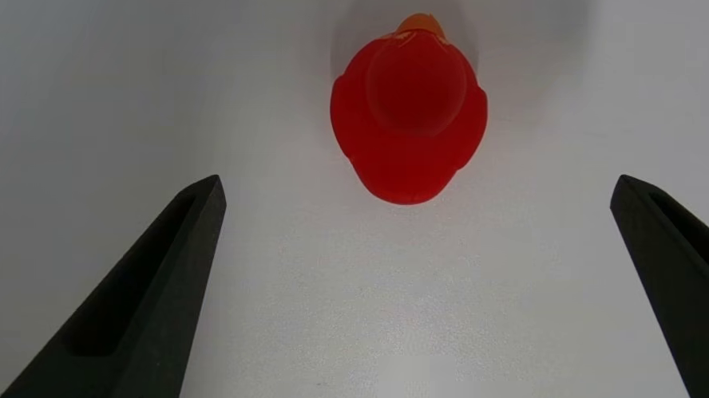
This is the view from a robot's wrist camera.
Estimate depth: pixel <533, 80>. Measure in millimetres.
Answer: Depth: 169 mm.
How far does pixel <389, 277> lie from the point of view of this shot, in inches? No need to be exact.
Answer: Roughly 7 in.
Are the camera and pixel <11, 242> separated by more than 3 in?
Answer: yes
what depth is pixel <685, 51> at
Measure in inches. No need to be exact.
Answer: Its depth is about 7 in.
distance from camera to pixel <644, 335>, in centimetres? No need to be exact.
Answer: It's roughly 19 cm from the lens.
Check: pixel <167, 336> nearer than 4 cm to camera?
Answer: no
